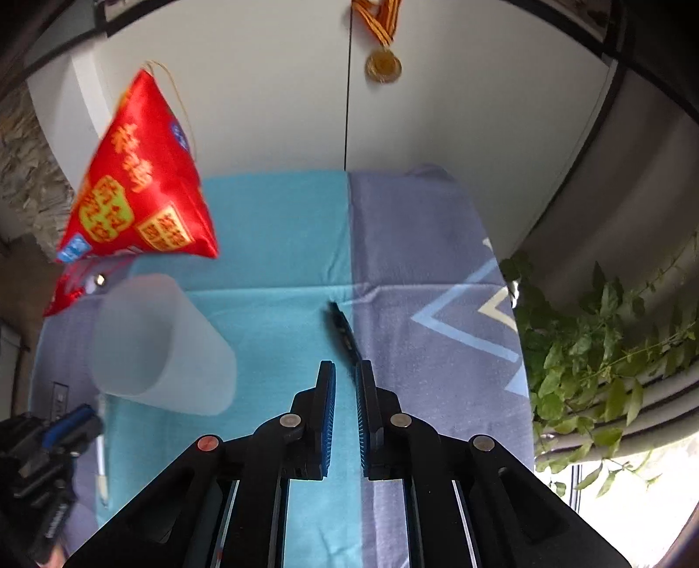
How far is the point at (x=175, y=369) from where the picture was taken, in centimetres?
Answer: 10.0cm.
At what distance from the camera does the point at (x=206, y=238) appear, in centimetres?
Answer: 22.0cm.
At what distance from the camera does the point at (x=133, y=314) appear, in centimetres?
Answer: 11.8cm.
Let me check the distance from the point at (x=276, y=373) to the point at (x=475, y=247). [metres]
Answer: 0.224m.
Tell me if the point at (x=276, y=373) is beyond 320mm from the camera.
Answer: Nope.
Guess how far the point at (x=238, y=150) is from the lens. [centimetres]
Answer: 47.3cm.
